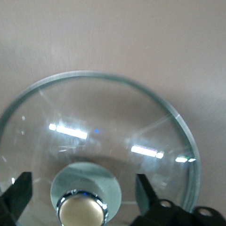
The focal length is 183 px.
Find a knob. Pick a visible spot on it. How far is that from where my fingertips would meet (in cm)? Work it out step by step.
Where the fingertips would meet: pixel (84, 184), depth ≈ 16.4 cm
Knob: pixel (82, 209), depth ≈ 15.2 cm
Forward = object depth - fingertip depth = 15.2 - 16.4 = -1.2 cm
Right of the fingertips ≈ -0.1 cm
Down from the fingertips ≈ 1.7 cm
Distance = √(forward² + right² + down²) = √((-1.2)² + (-0.1)² + 1.7²) = 2.1 cm
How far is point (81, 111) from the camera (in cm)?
20.1
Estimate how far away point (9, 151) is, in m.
0.216
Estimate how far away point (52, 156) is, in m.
0.212
